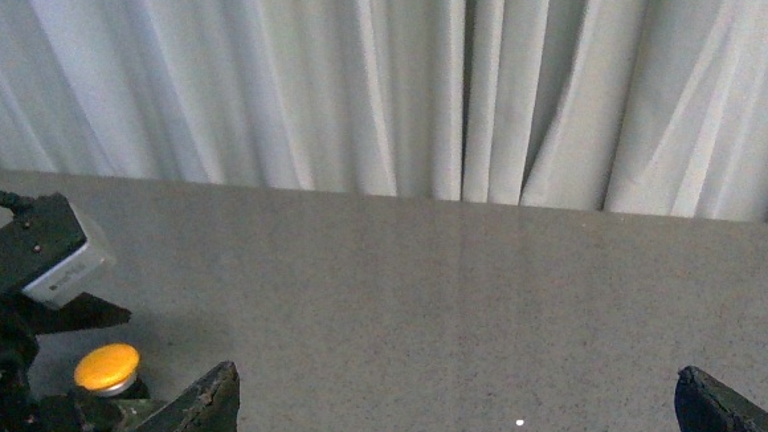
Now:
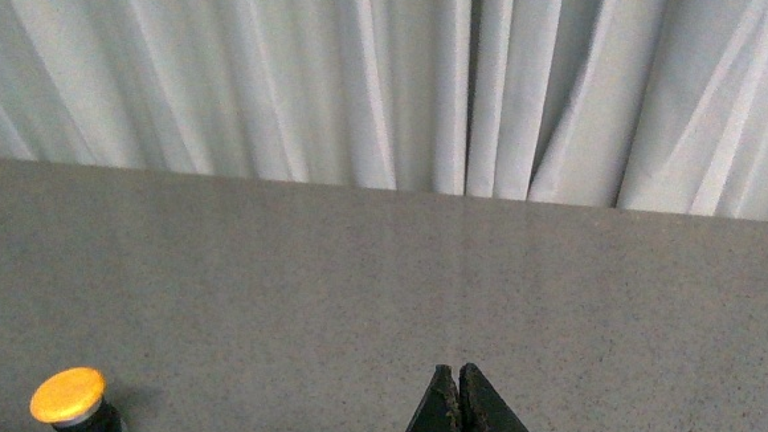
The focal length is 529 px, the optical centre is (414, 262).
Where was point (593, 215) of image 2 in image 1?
[581, 217]
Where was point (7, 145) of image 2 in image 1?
[31, 158]
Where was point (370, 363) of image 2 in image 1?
[374, 349]
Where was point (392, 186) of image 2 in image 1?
[393, 193]
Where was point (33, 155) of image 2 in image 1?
[56, 168]
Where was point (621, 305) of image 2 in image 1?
[605, 297]
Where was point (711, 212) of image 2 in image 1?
[691, 214]
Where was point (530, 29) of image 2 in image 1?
[518, 46]
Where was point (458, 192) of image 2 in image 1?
[455, 198]
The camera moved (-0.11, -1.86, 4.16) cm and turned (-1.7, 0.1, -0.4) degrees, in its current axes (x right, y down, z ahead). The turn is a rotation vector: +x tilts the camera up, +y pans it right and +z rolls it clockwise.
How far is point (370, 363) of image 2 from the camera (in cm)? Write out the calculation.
Same point in image 1: (374, 349)
Lens distortion: small
With the camera's turn undone = (374, 349) rotated by (1.7, -0.1, 0.4) degrees = (373, 333)
Shift in y = 333 - 363 = -30 px
Pixels from centre = 333 - 262 = 71 px
Depth = (focal length * move down - pixels from centre * move ahead) / shift = (529 * (-1.86) - 71 * 4.16) / (-30) = (-983.94 - 295.36) / (-30) = -1279.3 / (-30) = 42.6 cm
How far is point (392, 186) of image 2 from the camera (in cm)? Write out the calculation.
Same point in image 1: (393, 193)
Lens distortion: small
With the camera's turn undone = (393, 193) rotated by (1.7, -0.1, 0.4) degrees = (393, 177)
Shift in y = 177 - 186 = -9 px, too small to triangulate
Depth by eye ~ 67.3 cm
